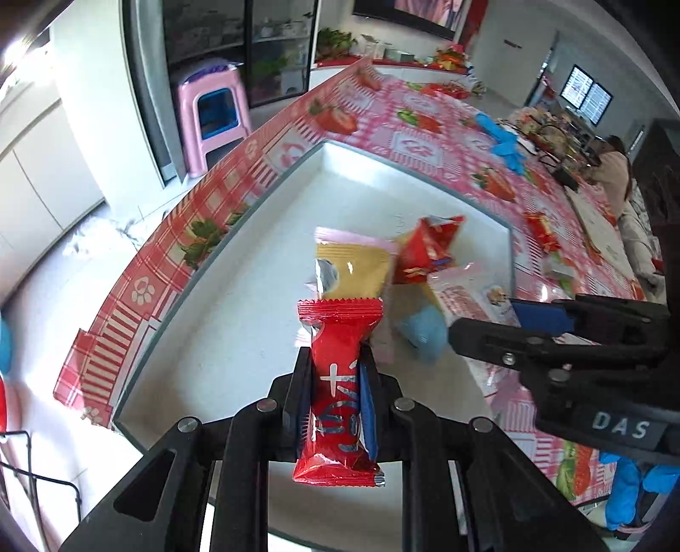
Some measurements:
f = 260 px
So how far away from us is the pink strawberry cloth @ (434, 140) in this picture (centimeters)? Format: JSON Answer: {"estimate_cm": 33}
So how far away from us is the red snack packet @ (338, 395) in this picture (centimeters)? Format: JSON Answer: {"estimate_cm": 10}
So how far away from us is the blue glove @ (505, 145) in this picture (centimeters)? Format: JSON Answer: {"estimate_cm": 36}
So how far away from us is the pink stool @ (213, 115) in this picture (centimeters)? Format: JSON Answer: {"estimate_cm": 93}
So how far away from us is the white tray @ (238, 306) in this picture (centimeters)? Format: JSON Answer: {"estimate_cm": 17}
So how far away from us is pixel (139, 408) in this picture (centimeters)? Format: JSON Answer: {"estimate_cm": 11}
